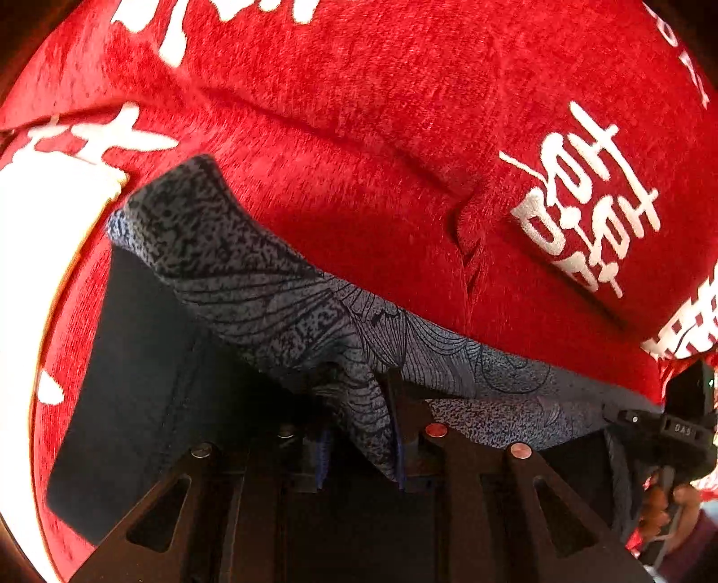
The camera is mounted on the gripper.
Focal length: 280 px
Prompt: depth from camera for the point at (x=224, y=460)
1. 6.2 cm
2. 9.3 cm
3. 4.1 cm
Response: 1

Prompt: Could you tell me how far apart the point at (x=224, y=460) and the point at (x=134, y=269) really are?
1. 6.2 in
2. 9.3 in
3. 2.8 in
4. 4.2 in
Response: 4

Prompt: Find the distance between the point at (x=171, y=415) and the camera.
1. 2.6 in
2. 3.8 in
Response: 2

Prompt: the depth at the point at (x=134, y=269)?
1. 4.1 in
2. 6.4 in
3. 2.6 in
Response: 1

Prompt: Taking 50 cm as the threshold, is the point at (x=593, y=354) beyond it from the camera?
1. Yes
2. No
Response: 2

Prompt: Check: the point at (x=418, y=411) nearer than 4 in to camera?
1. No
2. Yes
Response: 2

